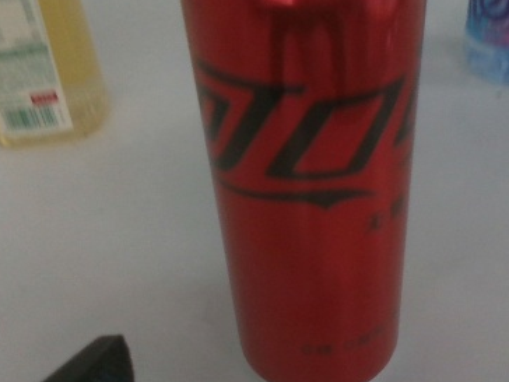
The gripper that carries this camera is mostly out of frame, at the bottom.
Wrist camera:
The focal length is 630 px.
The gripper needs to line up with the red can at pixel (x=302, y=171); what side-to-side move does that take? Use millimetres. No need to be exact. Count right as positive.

-5

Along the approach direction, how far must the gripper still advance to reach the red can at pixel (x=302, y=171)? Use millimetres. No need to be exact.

39

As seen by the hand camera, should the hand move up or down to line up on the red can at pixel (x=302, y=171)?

up

